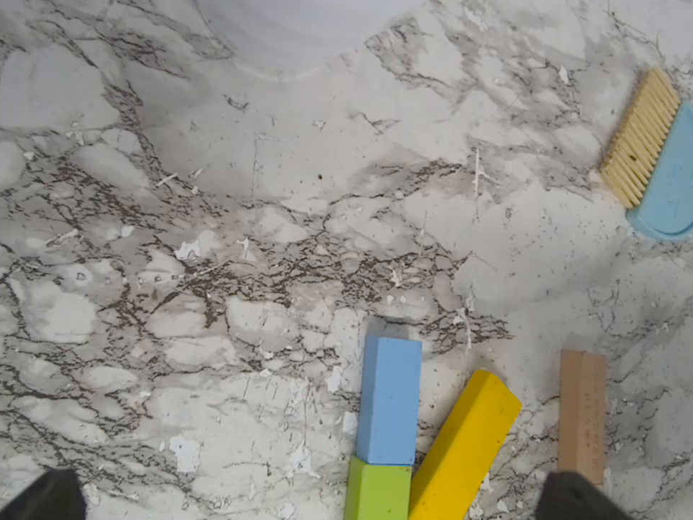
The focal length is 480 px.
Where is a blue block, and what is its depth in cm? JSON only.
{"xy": [388, 417], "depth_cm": 25.3}
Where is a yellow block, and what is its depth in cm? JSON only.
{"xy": [454, 468], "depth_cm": 26.5}
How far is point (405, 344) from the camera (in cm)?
26.3
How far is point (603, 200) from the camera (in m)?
0.354
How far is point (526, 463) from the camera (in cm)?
30.2
